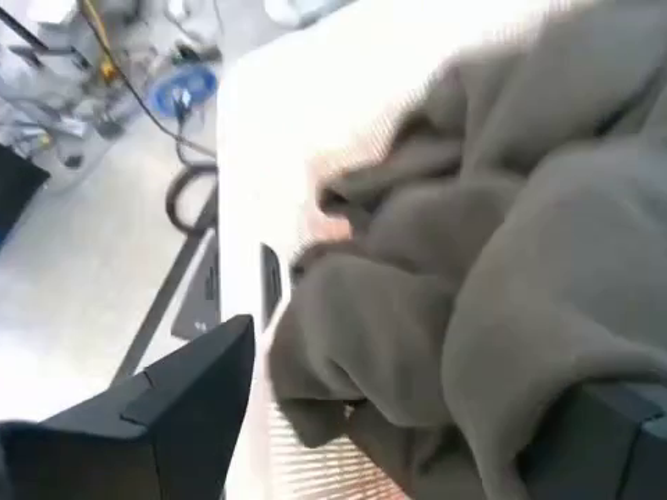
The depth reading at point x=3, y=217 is 6.7 ft.
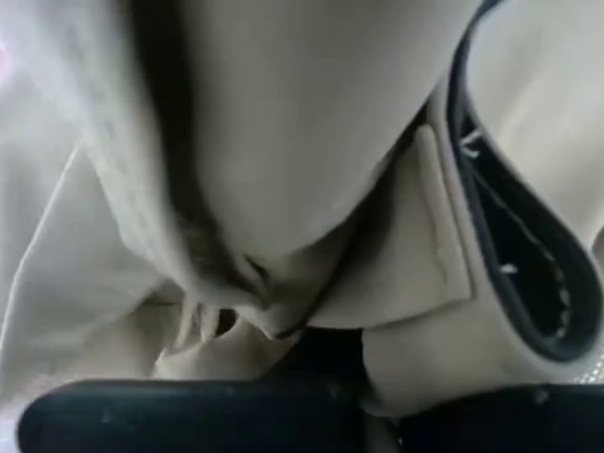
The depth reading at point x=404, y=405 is 0.2 ft.
